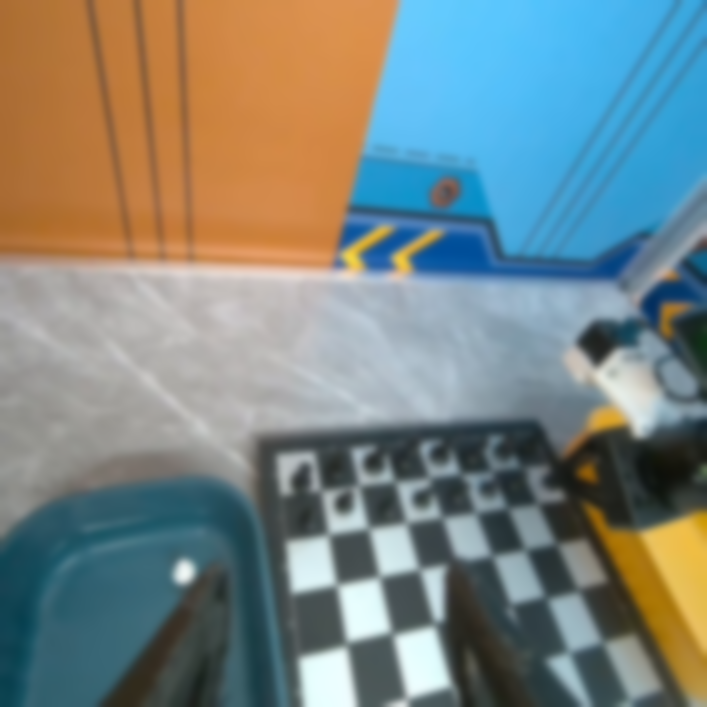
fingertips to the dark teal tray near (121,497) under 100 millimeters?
Nope.
